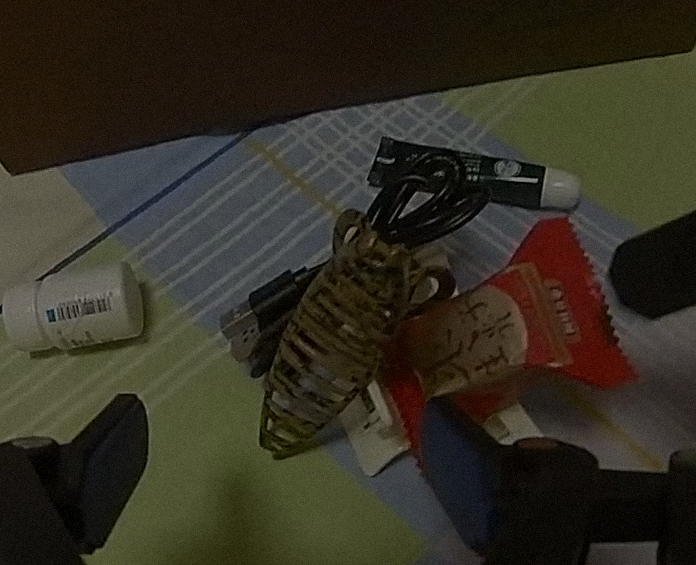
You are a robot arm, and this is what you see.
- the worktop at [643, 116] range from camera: 31.0 cm
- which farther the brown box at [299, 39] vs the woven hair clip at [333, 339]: the brown box
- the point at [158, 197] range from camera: 29.4 cm
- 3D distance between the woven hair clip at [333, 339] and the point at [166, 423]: 8.3 cm
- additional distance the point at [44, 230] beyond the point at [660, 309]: 13.9 cm
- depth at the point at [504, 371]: 17.9 cm
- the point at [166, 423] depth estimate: 24.2 cm
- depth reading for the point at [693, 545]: 7.2 cm
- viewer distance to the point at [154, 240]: 28.3 cm
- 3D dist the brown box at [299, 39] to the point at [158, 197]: 8.7 cm
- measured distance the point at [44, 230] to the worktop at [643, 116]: 26.8 cm
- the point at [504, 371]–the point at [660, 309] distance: 4.6 cm
